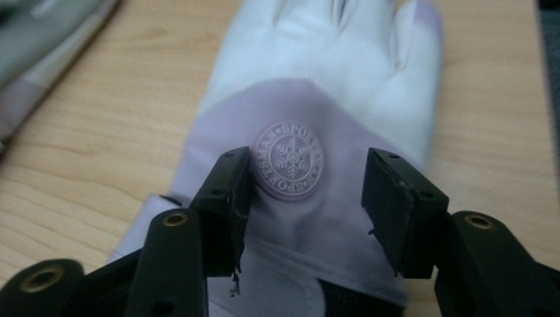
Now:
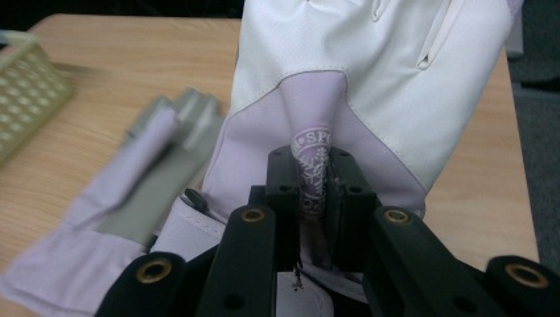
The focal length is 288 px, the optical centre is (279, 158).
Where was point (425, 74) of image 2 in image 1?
moved
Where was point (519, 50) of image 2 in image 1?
out of view
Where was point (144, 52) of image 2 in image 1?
out of view
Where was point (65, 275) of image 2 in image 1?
out of view
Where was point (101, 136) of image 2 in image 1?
out of view
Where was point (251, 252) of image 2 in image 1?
on the gripper
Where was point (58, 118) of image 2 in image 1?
out of view
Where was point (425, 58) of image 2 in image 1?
moved
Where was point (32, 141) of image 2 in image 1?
out of view
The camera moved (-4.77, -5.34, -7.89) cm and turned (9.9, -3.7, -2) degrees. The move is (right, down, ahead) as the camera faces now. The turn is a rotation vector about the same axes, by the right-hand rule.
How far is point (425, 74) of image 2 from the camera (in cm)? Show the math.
Match in image 1: it moved, so can't triangulate
Depth ≈ 11.2 cm
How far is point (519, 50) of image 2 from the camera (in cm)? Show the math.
Match in image 1: out of view, so can't triangulate
Depth ≈ 111.7 cm
